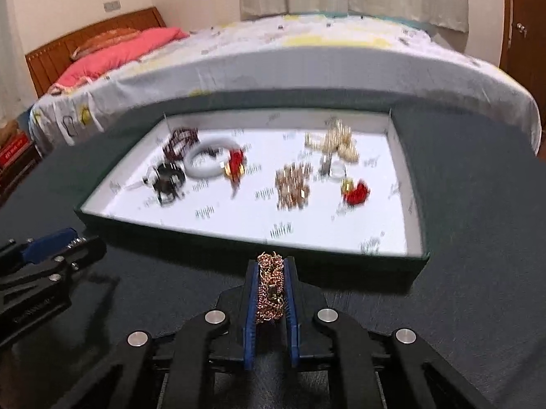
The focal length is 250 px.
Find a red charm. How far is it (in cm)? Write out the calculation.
Position in the image: (356, 197)
Endpoints: (347, 204), (367, 186)
Size in the image = sqrt((367 - 347)^2 + (204 - 186)^2) = 27 px
True size: about 2.4 cm
Depth = focal length * true size / size in the image = 250 * 2.4 / 27 = 22.2 cm
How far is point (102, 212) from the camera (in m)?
0.255
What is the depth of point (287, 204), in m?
0.228
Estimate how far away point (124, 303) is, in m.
0.172
